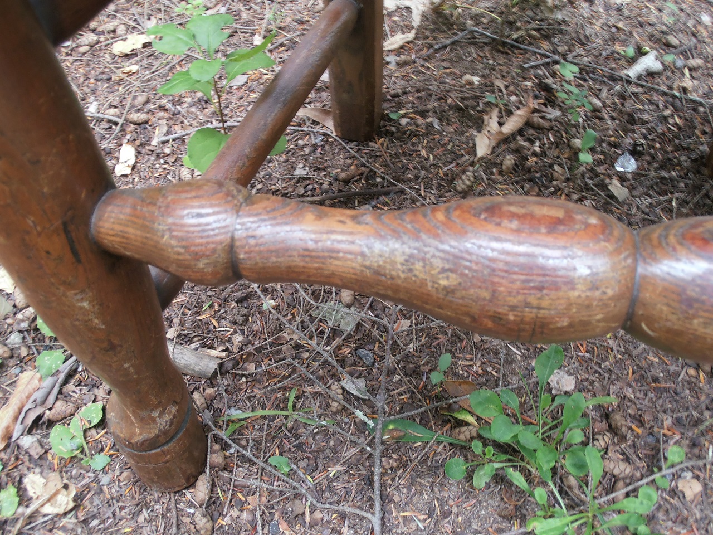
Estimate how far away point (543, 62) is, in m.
0.752
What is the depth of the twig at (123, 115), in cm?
66.2
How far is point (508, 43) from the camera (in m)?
0.784
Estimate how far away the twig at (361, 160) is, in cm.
63.8
